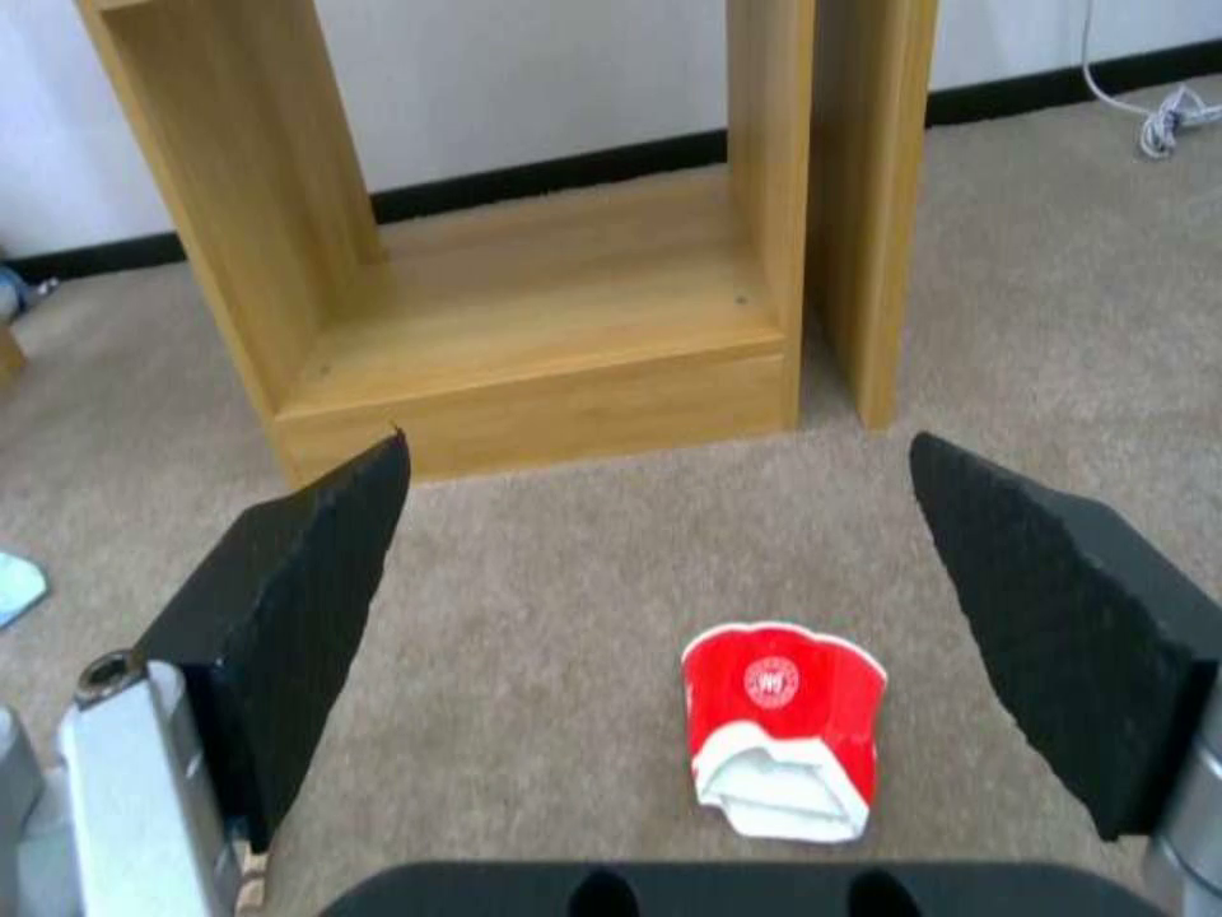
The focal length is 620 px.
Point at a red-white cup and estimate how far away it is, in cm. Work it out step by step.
Pixel: (783, 696)
Endpoints: (688, 723), (873, 738)
Apparent size = √((873 − 688)² + (738 − 723)²) = 186 px
Physical size ≈ 12.4 cm
Distance from the camera = focal length × physical size ÷ apparent size = 620 × 12.4 ÷ 186 = 41.3 cm
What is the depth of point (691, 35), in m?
1.092
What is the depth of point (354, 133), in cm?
116.3
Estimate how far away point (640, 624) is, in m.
0.546
